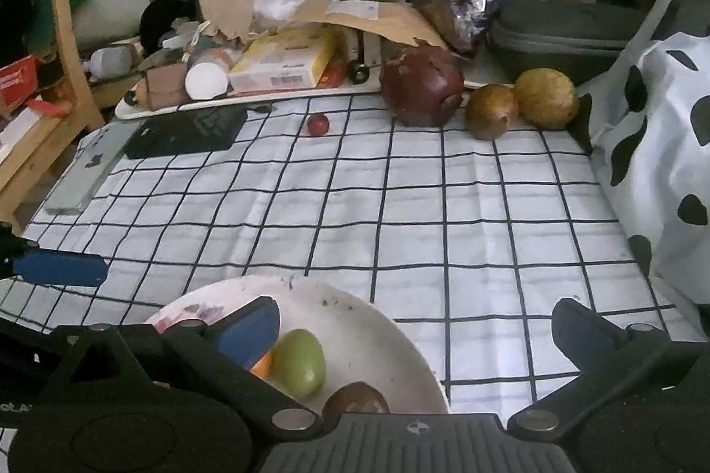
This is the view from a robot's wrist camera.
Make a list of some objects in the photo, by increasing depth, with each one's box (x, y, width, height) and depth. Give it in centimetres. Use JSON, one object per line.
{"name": "brown fruit", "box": [322, 382, 68, 43], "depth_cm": 18.0}
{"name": "green fruit", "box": [270, 329, 56, 71], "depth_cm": 19.2}
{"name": "white plate", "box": [147, 276, 301, 139], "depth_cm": 21.3}
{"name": "gray smartphone", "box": [44, 120, 99, 95], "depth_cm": 34.1}
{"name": "brown fruit", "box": [466, 84, 52, 56], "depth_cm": 34.4}
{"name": "brown fruit", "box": [514, 68, 66, 62], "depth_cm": 34.7}
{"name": "dark red onion", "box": [381, 46, 83, 81], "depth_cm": 34.8}
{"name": "small red fruit", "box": [307, 113, 23, 24], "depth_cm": 38.0}
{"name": "black case", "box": [124, 105, 123, 54], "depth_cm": 39.5}
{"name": "yellow box", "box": [229, 25, 108, 68], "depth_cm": 44.3}

